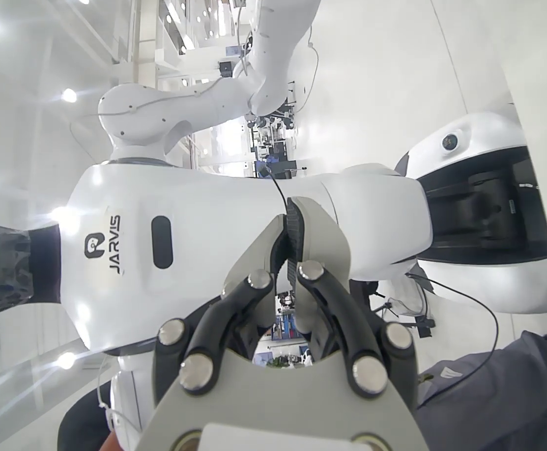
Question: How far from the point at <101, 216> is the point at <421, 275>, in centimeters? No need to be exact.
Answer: about 101 centimeters

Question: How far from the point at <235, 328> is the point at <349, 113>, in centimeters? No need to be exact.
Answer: about 252 centimeters

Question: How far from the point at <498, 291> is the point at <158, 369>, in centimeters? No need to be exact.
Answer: about 77 centimeters

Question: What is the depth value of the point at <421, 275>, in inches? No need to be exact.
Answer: about 35 inches

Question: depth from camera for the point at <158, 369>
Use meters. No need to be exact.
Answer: about 0.07 meters

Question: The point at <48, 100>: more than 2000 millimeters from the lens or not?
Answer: yes

